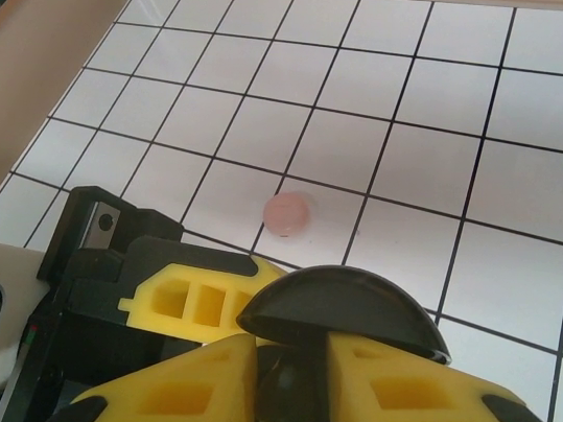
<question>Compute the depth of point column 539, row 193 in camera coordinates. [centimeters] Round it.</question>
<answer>Its depth is about 41 cm.</answer>
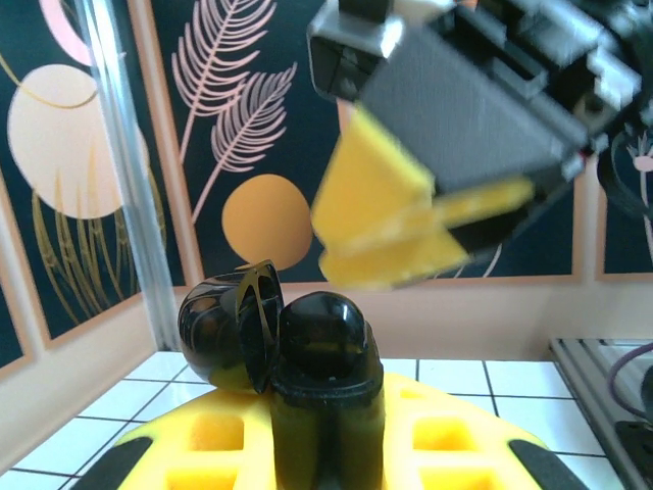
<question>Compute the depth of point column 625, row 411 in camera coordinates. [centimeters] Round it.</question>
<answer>Its depth is about 48 cm.</answer>
